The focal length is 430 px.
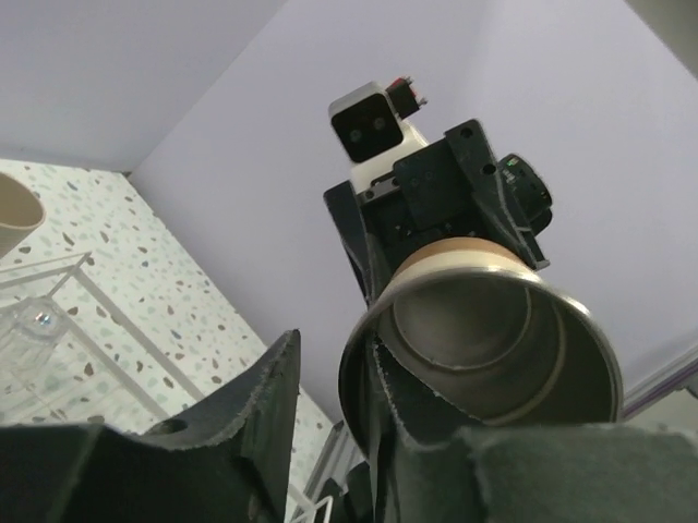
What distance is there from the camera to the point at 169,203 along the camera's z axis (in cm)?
95.6

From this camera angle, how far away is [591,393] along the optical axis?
140 mm

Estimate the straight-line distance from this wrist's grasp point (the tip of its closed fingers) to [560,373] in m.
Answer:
0.084

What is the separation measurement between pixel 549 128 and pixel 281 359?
82.7 cm

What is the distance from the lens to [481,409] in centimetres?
16.5

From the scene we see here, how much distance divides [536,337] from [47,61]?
734mm

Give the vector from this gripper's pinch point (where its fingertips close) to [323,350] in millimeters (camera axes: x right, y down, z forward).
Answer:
(-63, 161, 776)

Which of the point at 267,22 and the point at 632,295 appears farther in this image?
the point at 267,22

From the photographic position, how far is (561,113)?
0.782 meters

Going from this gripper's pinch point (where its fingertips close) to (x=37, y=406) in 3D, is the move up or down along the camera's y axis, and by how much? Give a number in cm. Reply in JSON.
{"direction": "down", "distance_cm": 12.6}

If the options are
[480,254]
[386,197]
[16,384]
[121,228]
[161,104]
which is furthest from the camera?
[161,104]

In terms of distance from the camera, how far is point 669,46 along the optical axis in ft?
2.514

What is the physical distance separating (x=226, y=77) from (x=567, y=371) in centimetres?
94.0

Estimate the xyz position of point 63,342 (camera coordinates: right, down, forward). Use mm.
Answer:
(-362, 96, 520)

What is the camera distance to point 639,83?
0.747 meters

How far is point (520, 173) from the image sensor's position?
333 mm

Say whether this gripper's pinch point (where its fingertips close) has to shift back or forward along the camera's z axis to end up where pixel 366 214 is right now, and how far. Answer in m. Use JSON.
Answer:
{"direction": "forward", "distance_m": 0.144}

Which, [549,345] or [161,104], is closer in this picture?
[549,345]

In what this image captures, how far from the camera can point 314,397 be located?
99 mm

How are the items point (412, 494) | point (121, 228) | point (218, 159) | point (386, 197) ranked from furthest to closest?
point (218, 159) > point (121, 228) > point (386, 197) > point (412, 494)

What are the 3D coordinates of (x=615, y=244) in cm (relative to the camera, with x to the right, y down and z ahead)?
(48.7, -3.8, 79.0)

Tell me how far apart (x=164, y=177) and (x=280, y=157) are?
0.280 m

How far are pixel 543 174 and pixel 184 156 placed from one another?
753 mm

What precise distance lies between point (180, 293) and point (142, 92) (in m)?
0.380

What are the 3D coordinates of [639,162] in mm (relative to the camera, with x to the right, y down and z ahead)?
(515, -186, 764)

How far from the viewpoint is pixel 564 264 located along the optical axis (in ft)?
2.674

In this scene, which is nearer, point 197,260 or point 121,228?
point 121,228
